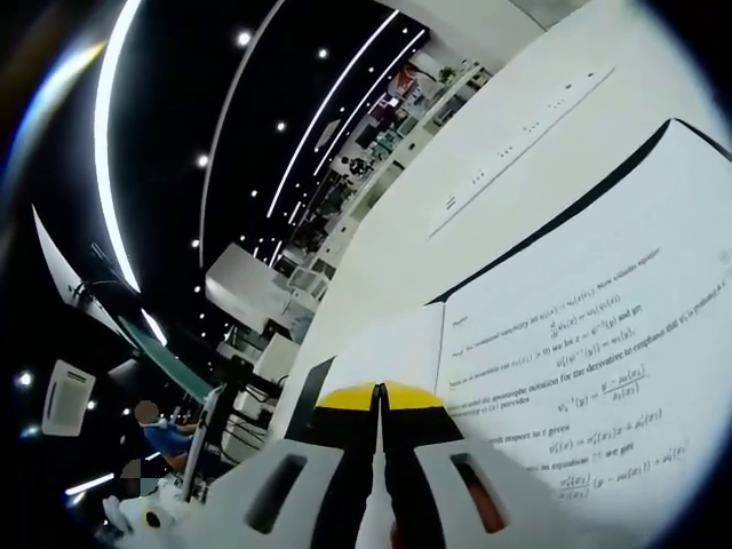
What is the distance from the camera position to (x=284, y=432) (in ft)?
0.966

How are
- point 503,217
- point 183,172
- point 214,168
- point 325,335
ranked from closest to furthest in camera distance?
point 503,217, point 325,335, point 183,172, point 214,168

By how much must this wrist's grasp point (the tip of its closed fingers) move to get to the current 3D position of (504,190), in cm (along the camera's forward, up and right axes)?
(3.8, 13.3, 9.9)

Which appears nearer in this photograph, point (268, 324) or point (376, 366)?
point (376, 366)

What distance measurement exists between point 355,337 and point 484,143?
29.5 cm

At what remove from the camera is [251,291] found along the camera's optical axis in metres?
3.973

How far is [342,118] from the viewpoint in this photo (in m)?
4.984

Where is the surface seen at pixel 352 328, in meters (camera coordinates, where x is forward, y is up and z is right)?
(0.297, -0.061, -0.028)

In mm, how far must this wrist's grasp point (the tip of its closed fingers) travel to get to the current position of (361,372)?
76

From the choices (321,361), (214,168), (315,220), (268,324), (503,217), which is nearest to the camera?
(503,217)

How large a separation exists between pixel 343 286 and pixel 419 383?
0.394 metres

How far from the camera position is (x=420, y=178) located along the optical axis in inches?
18.15

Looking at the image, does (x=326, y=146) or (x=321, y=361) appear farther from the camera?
(x=326, y=146)

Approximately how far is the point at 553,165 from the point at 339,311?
0.375 metres

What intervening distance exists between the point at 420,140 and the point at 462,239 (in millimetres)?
2000

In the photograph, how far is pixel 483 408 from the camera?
7.8 centimetres

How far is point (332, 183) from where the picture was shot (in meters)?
5.061

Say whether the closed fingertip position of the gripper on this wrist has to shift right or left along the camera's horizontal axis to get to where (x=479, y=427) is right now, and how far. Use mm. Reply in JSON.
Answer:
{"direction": "right", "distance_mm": 36}

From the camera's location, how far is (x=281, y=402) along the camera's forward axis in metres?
0.420

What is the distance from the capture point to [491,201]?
0.175m

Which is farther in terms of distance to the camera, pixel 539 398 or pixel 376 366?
pixel 376 366

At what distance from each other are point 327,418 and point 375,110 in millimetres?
5255

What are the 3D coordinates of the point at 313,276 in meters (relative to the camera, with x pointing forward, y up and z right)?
(3.102, 0.050, -0.800)

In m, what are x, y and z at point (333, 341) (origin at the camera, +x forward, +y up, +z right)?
(0.342, -0.090, -0.061)

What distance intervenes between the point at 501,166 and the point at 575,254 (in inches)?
5.95

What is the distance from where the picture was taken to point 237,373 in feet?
1.506

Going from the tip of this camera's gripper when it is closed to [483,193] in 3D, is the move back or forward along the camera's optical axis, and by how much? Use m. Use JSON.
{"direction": "forward", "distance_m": 0.068}
